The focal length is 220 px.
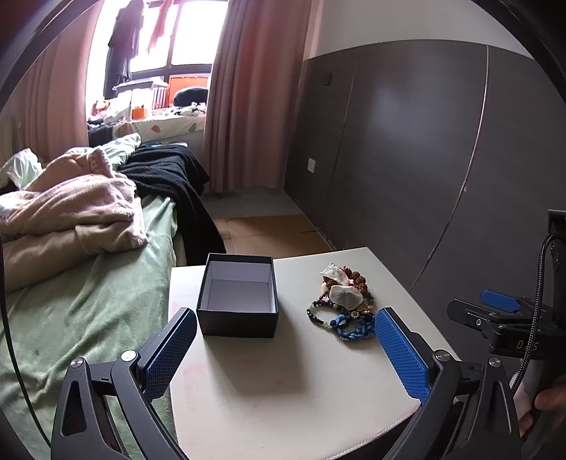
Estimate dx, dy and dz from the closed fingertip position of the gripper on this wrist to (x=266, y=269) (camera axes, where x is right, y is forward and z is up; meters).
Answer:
(-0.031, 0.230, -0.005)

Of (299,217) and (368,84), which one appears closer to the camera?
(368,84)

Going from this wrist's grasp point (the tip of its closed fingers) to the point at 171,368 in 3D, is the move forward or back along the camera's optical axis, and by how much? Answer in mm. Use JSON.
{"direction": "back", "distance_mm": 58}

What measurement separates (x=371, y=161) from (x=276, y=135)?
88.3 cm

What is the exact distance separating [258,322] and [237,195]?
1583mm

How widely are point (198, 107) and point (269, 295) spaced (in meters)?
1.606

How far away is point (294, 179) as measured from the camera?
5.516 ft

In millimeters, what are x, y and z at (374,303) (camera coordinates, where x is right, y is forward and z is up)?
(165, 366, -106)

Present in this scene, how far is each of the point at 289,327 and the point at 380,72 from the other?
1.088 meters

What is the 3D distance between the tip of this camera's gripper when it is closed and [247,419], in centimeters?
18.0

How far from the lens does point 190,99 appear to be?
131.9 centimetres

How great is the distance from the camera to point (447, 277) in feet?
1.943

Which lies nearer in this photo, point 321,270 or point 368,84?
point 321,270

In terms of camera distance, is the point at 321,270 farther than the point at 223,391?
Yes

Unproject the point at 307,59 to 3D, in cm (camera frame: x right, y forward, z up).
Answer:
(17.3, 120.2, 142.1)

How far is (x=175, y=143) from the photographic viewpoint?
1296mm

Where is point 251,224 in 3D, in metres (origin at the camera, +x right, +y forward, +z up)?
(-0.214, 1.391, 0.140)

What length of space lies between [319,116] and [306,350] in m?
1.377

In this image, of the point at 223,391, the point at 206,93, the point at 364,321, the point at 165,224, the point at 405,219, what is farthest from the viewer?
the point at 206,93

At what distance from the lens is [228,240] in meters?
1.224

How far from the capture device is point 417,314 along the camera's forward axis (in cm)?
34.7

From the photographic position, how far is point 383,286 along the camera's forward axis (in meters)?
0.405

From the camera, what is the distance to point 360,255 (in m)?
0.482

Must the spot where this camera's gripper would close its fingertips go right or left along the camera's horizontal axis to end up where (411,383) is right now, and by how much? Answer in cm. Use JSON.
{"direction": "right", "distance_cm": 5.1}

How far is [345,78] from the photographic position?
0.919 m

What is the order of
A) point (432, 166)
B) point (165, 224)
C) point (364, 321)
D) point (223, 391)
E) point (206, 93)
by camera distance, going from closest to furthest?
point (223, 391) < point (364, 321) < point (165, 224) < point (432, 166) < point (206, 93)

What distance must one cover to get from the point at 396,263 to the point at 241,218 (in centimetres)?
100.8
